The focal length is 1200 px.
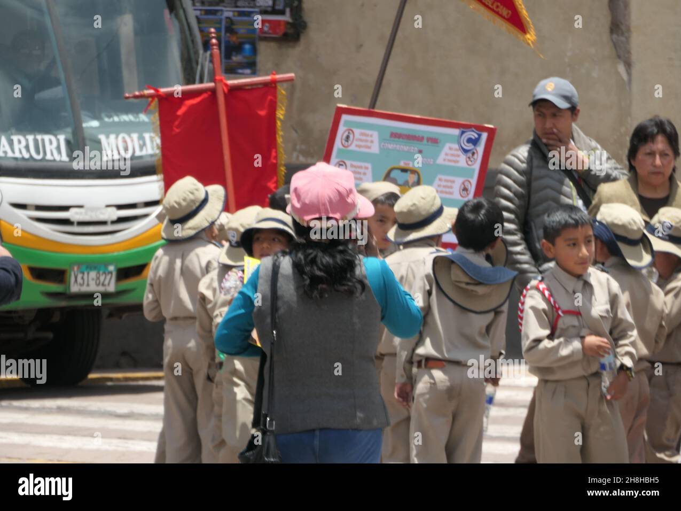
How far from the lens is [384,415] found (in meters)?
4.27

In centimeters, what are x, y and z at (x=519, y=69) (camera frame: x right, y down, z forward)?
(215, -223, 1449)

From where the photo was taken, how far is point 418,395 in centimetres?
612

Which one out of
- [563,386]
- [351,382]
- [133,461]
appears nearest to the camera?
[351,382]

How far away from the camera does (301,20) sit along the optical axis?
1474 cm

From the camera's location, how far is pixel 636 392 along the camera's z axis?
612 centimetres

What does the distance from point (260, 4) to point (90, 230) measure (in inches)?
195

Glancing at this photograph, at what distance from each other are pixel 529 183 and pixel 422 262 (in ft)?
2.29

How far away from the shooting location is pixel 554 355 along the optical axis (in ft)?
17.6

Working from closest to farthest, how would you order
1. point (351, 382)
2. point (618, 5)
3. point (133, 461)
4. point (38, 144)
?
point (351, 382) → point (133, 461) → point (38, 144) → point (618, 5)

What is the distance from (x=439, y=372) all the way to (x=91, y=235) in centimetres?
541

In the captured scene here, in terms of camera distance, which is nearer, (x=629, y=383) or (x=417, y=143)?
(x=629, y=383)

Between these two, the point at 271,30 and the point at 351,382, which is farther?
the point at 271,30

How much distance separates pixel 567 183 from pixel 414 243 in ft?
3.18

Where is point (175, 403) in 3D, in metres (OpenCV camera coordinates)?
(-1.00, 0.90, 7.32)

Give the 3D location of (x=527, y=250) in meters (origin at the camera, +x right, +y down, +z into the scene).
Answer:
(0.95, -0.02, 6.10)

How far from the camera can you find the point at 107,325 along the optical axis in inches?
575

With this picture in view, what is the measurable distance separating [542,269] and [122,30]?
22.1 feet

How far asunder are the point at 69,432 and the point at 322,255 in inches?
228

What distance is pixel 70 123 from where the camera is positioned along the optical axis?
35.9 ft

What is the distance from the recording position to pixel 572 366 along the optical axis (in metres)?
5.44

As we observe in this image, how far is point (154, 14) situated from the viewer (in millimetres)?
11919

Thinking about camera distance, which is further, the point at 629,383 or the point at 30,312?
the point at 30,312
